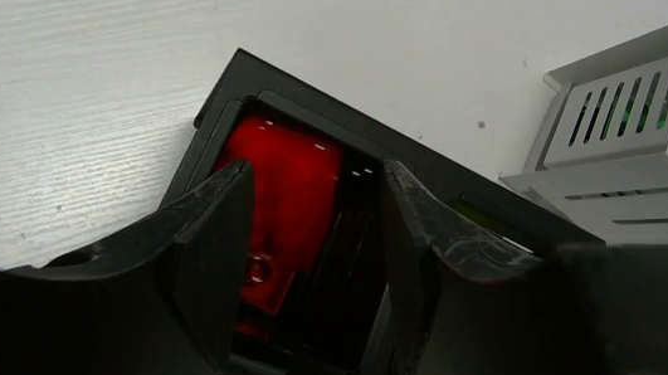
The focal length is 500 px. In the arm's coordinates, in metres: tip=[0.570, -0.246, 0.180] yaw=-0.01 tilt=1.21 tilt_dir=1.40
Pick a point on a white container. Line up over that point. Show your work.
White container: at (638, 155)
Going straight down, the gripper lands at: (285, 184)
Error right in the image ≈ 0.207 m
Error up in the image ≈ 0.031 m
Image right, in the arm's axes = (cos(yaw), sin(yaw)) = (cos(-0.01), sin(-0.01)) = (1.000, -0.010)
Image up, in the arm's axes = (-sin(yaw), cos(yaw)) = (0.010, 1.000)
Move = error right × image right + error up × image up = 0.207 × (1.000, -0.010) + 0.031 × (0.010, 1.000) = (0.207, 0.029) m
Target = tip + move = (0.570, -0.246) + (0.207, 0.029) = (0.777, -0.217) m
Distance to move = √(0.207² + 0.029²) = 0.209 m
Lined up before moving (within 0.02 m)? 0.209 ≥ 0.02, so no
